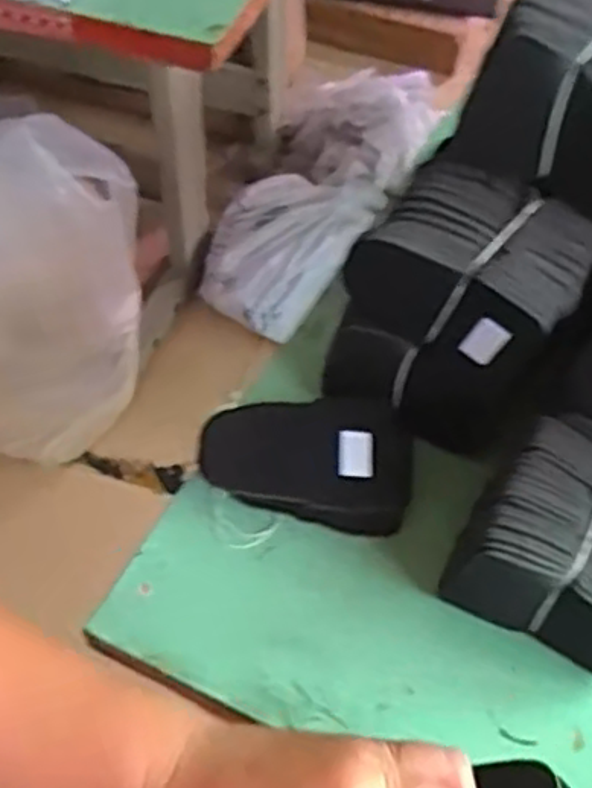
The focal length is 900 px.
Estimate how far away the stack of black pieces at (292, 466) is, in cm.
71.1
